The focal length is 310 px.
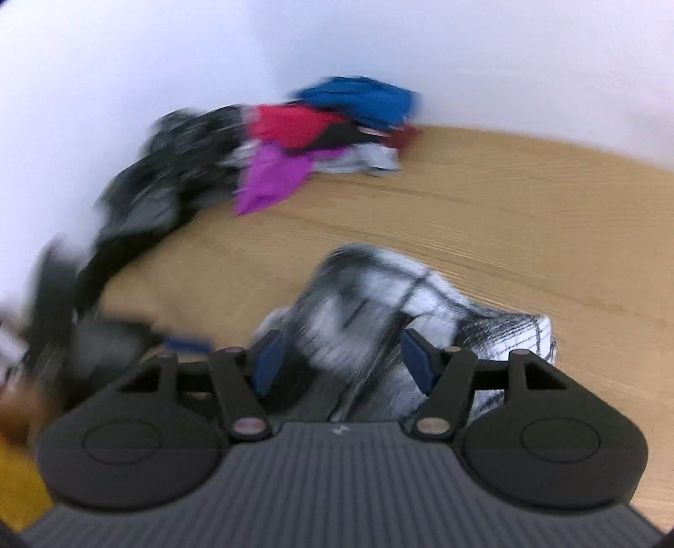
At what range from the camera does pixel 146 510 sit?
0.034 meters

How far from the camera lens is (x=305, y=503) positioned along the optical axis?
0.039 metres

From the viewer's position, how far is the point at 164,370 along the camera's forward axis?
8.1 cm

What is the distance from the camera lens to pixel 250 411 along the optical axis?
0.066 m

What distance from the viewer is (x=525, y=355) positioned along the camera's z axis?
0.299ft

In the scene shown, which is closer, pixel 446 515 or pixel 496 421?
pixel 446 515

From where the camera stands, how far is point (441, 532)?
34 mm

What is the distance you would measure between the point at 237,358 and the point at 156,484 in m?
0.060

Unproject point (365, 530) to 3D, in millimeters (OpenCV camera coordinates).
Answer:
(3, 35, 35)

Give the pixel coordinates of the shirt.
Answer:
[379,304]

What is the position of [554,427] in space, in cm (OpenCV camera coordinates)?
(4.6, 3.0, 5.2)

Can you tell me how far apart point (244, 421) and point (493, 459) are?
0.051 meters

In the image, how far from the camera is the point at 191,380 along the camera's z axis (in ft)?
0.278

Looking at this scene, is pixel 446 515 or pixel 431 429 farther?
pixel 431 429

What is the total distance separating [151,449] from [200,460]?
12 millimetres

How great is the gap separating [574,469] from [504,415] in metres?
0.022

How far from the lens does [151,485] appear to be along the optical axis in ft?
0.128
